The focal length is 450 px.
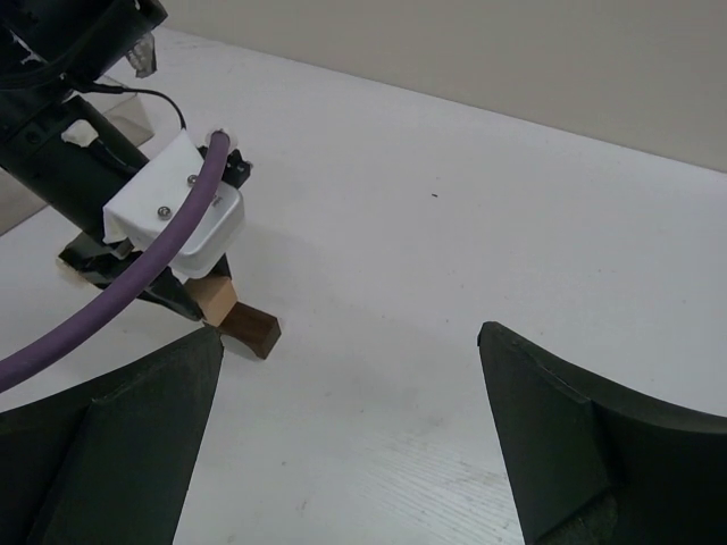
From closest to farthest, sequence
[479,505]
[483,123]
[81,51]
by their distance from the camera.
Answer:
[81,51] < [479,505] < [483,123]

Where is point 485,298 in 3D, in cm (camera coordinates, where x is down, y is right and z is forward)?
(2.2, 11.6, 43.5)

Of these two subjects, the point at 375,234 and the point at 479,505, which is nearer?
the point at 479,505

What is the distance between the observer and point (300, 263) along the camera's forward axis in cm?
45.6

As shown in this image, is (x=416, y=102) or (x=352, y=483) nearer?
(x=352, y=483)

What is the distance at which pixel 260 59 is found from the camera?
0.686 meters

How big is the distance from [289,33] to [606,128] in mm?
457

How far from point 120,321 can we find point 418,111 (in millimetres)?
446

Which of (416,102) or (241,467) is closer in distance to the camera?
(241,467)

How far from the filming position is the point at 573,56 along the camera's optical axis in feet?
1.688

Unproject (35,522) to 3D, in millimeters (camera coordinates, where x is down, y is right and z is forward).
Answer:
(38, -50, 68)

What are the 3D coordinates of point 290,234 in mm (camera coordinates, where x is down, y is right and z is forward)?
(-44, -81, 480)

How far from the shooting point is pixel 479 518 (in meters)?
0.321

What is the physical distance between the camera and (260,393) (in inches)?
14.76

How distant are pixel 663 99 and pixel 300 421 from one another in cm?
52.9

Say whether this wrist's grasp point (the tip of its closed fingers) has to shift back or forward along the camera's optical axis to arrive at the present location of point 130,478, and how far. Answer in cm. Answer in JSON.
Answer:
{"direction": "back", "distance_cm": 5.8}

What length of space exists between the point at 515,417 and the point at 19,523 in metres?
0.102

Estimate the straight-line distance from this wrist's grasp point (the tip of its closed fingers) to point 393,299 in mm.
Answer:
286

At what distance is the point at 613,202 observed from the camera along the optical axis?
513mm

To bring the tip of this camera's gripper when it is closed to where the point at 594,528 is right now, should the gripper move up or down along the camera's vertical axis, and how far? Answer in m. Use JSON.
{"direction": "down", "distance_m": 0.024}

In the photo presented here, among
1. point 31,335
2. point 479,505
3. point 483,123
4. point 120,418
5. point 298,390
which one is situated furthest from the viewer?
point 483,123

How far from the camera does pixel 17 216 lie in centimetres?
48.9

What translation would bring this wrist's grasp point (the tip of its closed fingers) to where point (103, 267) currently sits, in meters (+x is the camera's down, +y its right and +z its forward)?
(-0.024, -0.150, 0.116)

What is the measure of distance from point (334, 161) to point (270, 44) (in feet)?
0.889

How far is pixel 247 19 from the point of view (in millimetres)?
664

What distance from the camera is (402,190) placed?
0.521m

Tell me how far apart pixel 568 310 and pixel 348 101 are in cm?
40.3
